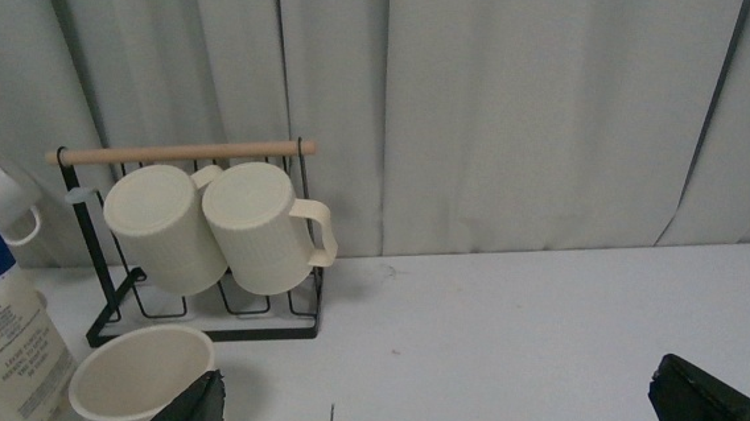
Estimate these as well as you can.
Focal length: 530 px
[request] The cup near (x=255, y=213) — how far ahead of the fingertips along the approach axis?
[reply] 29.7 cm
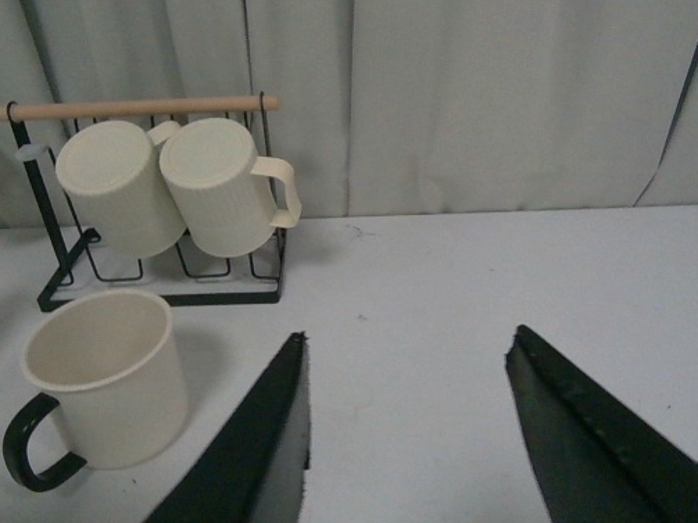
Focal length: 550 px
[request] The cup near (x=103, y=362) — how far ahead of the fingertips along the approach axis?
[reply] 21.9 cm
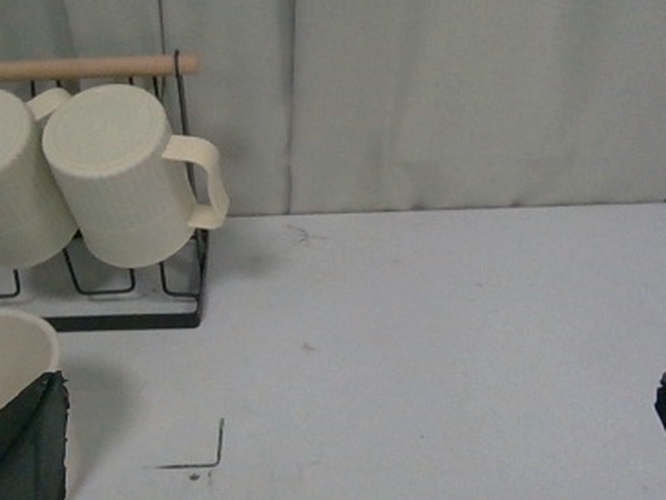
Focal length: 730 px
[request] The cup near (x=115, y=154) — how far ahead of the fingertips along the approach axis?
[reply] 29.8 cm
